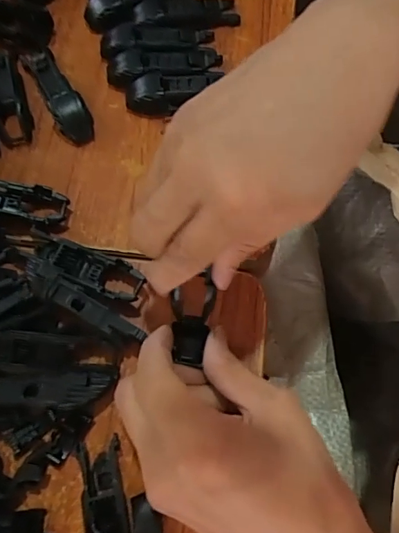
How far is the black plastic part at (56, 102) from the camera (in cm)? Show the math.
Opposite edges: (36, 52), (87, 143)
True size ≈ 6.3 cm
Size in pixels = √((87 - 36)² + (143 - 52)²) = 104 px
Focal length ≈ 450 px
Distance from the camera = focal length · true size / size in pixels = 450 · 6.3 / 104 = 27.3 cm
